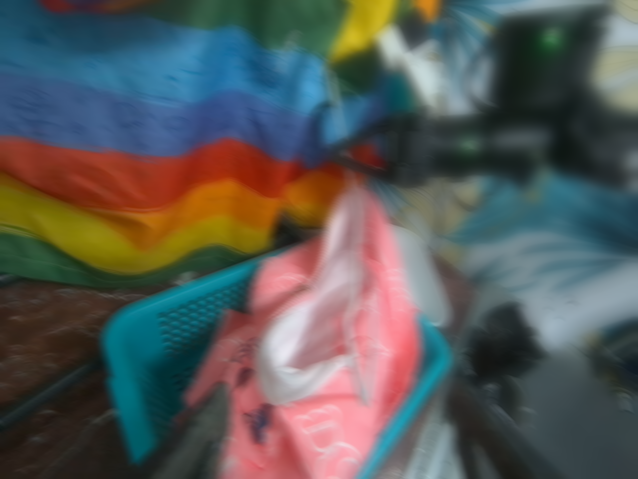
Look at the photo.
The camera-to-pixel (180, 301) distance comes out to 31.8 centimetres.
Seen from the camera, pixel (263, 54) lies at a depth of 26.0 centimetres.
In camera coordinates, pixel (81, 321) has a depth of 37.2 centimetres.
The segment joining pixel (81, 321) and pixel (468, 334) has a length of 65.9 centimetres.
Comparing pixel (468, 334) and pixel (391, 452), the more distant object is pixel (468, 334).
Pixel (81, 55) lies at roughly 22.8 centimetres from the camera.
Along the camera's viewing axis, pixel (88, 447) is 29.4 centimetres out.
